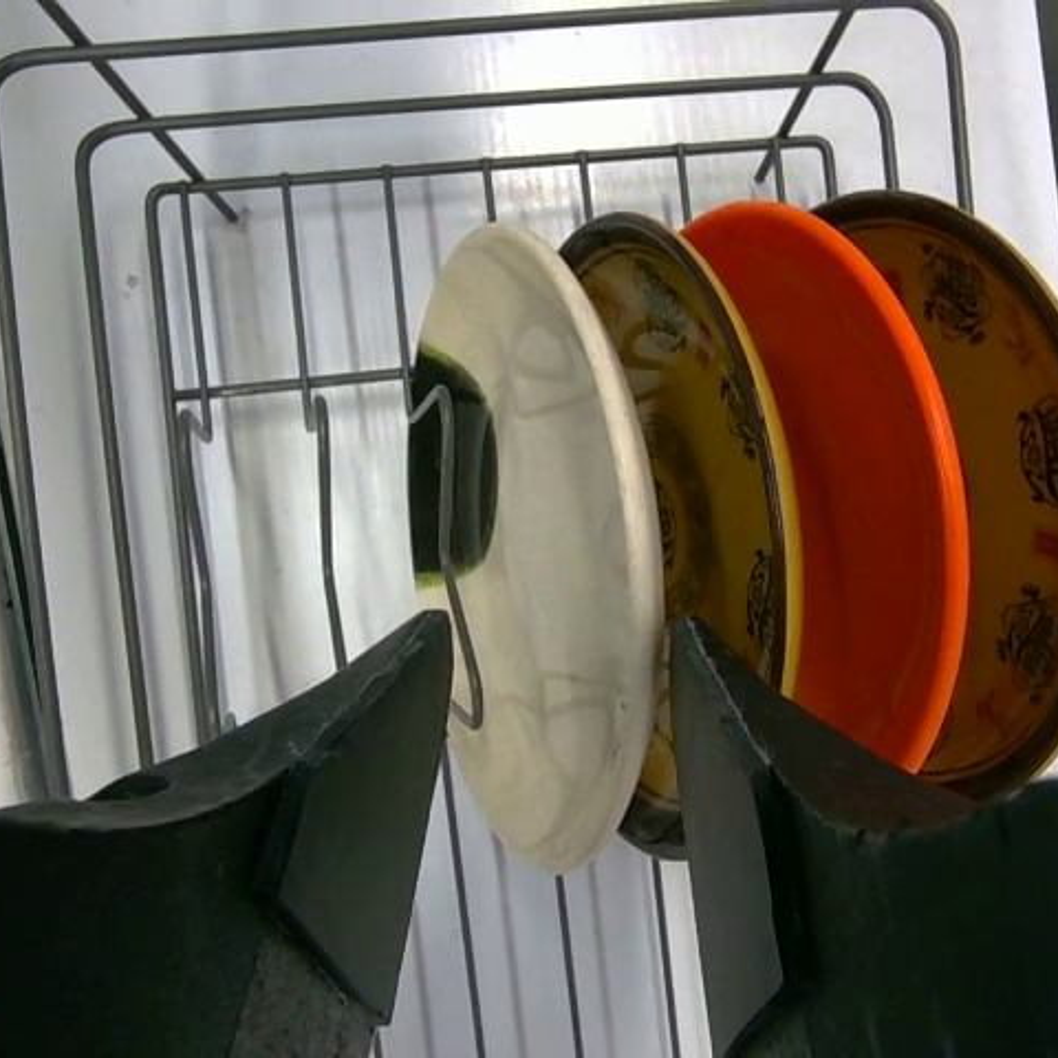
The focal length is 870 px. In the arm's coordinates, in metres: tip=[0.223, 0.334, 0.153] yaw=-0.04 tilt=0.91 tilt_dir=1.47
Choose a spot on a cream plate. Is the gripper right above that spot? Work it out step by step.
Cream plate: at (558, 567)
Where the gripper would land: (552, 623)
Error right in the image ~ 0.002 m
Error up in the image ~ 0.010 m
Image right, in the arm's axes = (cos(yaw), sin(yaw)) = (cos(-0.04), sin(-0.04)) = (0.999, -0.040)
Image up, in the arm's axes = (-sin(yaw), cos(yaw)) = (0.040, 0.999)
Move = error right * image right + error up * image up = 0.002 * (0.999, -0.040) + 0.010 * (0.040, 0.999) = (0.002, 0.010) m
Target = tip + move = (0.223, 0.334) + (0.002, 0.010) = (0.225, 0.344) m
Length of the move = sqrt(0.002**2 + 0.010**2) = 0.010 m
Lined up (within 0.02 m)? 0.010 < 0.02, so yes
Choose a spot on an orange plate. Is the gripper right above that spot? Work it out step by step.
Orange plate: at (847, 364)
Where the gripper would land: (552, 623)
Error right in the image ~ 0.055 m
Error up in the image ~ 0.049 m
Image right, in the arm's axes = (cos(yaw), sin(yaw)) = (cos(-0.04), sin(-0.04)) = (0.999, -0.040)
Image up, in the arm's axes = (-sin(yaw), cos(yaw)) = (0.040, 0.999)
Move = error right * image right + error up * image up = 0.055 * (0.999, -0.040) + 0.049 * (0.040, 0.999) = (0.057, 0.047) m
Target = tip + move = (0.223, 0.334) + (0.057, 0.047) = (0.280, 0.381) m
Length of the move = sqrt(0.057**2 + 0.047**2) = 0.074 m
Lined up (within 0.02 m)? 0.074 >= 0.02, so no
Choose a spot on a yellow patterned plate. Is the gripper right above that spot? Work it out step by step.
Yellow patterned plate: at (1043, 479)
Where the gripper would land: (552, 623)
Error right in the image ~ 0.093 m
Error up in the image ~ 0.028 m
Image right, in the arm's axes = (cos(yaw), sin(yaw)) = (cos(-0.04), sin(-0.04)) = (0.999, -0.040)
Image up, in the arm's axes = (-sin(yaw), cos(yaw)) = (0.040, 0.999)
Move = error right * image right + error up * image up = 0.093 * (0.999, -0.040) + 0.028 * (0.040, 0.999) = (0.094, 0.024) m
Target = tip + move = (0.223, 0.334) + (0.094, 0.024) = (0.317, 0.358) m
Length of the move = sqrt(0.094**2 + 0.024**2) = 0.097 m
Lined up (within 0.02 m)? 0.097 >= 0.02, so no
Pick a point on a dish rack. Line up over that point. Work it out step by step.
Dish rack: at (794, 164)
Where the gripper would land: (552, 623)
Error right in the image ~ 0.084 m
Error up in the image ~ 0.144 m
Image right, in the arm's axes = (cos(yaw), sin(yaw)) = (cos(-0.04), sin(-0.04)) = (0.999, -0.040)
Image up, in the arm's axes = (-sin(yaw), cos(yaw)) = (0.040, 0.999)
Move = error right * image right + error up * image up = 0.084 * (0.999, -0.040) + 0.144 * (0.040, 0.999) = (0.090, 0.140) m
Target = tip + move = (0.223, 0.334) + (0.090, 0.140) = (0.313, 0.474) m
Length of the move = sqrt(0.090**2 + 0.140**2) = 0.166 m
Lined up before moving (within 0.02 m)? 0.166 >= 0.02, so no
